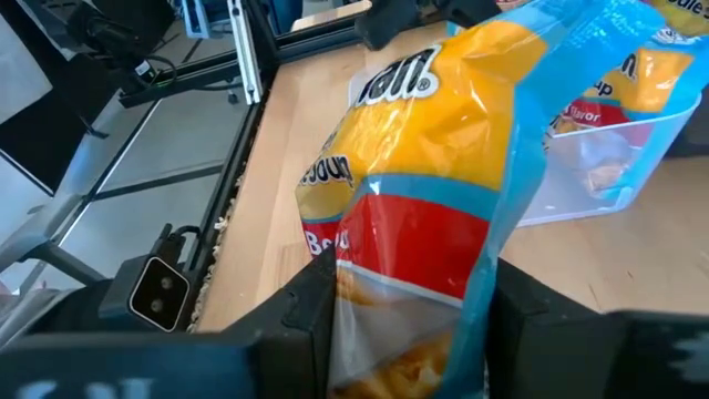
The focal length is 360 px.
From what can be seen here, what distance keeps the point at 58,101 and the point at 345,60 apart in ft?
9.48

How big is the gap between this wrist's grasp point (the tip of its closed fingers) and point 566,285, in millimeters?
168

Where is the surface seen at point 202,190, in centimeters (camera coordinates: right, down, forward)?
(-77.6, -4.5, 183.0)

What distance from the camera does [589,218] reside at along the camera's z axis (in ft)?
0.81

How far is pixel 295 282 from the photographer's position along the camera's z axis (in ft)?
0.25

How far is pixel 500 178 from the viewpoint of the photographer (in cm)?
6.8

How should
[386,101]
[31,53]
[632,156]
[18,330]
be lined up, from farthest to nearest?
[31,53]
[18,330]
[632,156]
[386,101]

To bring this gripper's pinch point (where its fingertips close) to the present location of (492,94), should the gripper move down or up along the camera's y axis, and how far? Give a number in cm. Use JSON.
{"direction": "up", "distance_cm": 3.8}

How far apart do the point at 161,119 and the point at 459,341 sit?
2.95 metres

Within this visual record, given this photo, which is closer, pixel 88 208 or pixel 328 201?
pixel 328 201

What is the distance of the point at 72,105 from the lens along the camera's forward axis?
261.8 cm

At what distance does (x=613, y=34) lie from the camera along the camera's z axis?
7.1cm

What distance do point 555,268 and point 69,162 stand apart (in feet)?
10.21

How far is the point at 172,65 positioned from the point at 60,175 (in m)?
2.41

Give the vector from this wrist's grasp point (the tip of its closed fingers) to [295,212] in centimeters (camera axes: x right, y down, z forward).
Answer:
(-6.5, -0.6, 22.3)

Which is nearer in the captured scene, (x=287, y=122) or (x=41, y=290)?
(x=287, y=122)

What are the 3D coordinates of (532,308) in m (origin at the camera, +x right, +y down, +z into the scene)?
(0.032, 0.020, 0.064)

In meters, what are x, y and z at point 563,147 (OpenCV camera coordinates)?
(0.119, -0.029, 0.203)

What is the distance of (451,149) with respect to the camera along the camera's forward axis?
7.0cm

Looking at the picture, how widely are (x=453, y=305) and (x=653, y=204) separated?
25.3cm

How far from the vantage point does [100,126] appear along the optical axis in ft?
9.27

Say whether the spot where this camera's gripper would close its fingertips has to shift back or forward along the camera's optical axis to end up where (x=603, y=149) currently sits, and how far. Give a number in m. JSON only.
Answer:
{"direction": "forward", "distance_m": 0.095}

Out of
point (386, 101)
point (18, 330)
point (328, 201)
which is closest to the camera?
point (386, 101)

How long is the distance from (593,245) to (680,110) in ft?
0.30

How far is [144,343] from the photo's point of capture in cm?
3.4

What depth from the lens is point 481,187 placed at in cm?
6.8

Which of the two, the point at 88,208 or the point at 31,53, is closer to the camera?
the point at 88,208
